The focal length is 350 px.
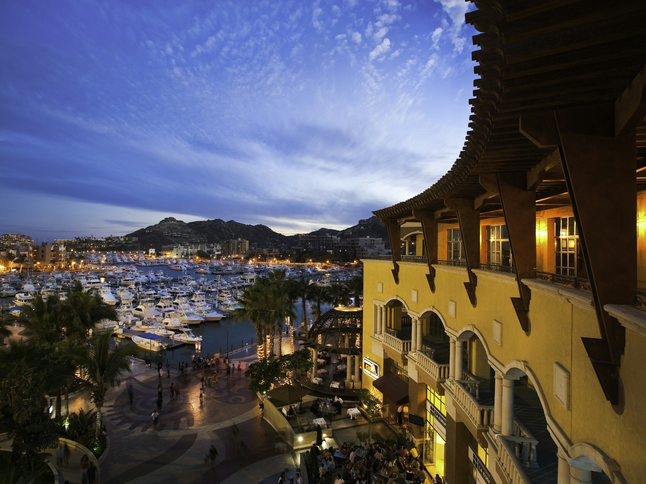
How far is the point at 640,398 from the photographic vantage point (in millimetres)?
4479

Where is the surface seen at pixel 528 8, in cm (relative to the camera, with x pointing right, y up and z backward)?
(200, 228, -346)

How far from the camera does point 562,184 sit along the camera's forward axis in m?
10.4

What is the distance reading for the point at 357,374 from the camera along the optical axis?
25.4m

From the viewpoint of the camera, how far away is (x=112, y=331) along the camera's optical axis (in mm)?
19634

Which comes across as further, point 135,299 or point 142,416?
point 135,299

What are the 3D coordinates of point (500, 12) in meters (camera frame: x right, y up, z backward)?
(1.83, 2.38, -3.66)

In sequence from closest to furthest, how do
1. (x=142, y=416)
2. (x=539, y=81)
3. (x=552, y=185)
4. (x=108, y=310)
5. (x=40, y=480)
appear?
(x=539, y=81), (x=552, y=185), (x=40, y=480), (x=142, y=416), (x=108, y=310)

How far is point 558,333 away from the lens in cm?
706

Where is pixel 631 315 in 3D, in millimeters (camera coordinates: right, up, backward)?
(3787, -906, -4392)

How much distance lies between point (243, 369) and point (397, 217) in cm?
2029

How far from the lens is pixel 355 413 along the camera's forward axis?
67.4ft

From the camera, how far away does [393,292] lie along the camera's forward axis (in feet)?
66.1

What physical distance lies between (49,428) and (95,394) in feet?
11.8

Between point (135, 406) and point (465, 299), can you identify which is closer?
point (465, 299)

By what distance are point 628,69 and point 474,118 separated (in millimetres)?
2076

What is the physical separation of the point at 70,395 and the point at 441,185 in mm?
27805

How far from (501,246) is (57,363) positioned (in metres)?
21.8

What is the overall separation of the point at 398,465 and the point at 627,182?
14.4 meters

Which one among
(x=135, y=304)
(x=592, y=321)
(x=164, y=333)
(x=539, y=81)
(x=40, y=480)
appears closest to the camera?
(x=539, y=81)

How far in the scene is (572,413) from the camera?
21.2 ft

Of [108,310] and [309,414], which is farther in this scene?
[108,310]

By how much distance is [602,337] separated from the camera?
5.23 m
